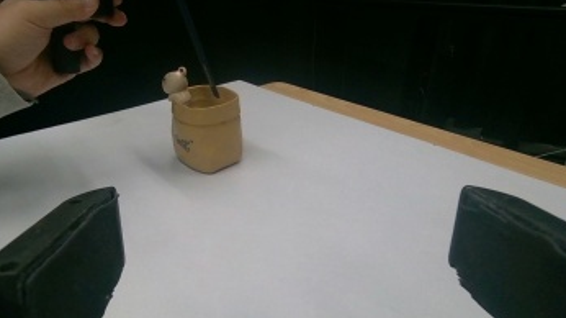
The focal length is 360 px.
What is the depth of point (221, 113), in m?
0.363
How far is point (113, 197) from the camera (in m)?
0.087
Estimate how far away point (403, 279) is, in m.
0.256
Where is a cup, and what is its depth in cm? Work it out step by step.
Pixel: (206, 118)
Opposite edges: (172, 129), (241, 129)
Size in pixels = 241 − 172 = 69 px
True size ≈ 7.5 cm
Depth = focal length × true size ÷ size in pixels = 360 × 7.5 ÷ 69 = 39.1 cm
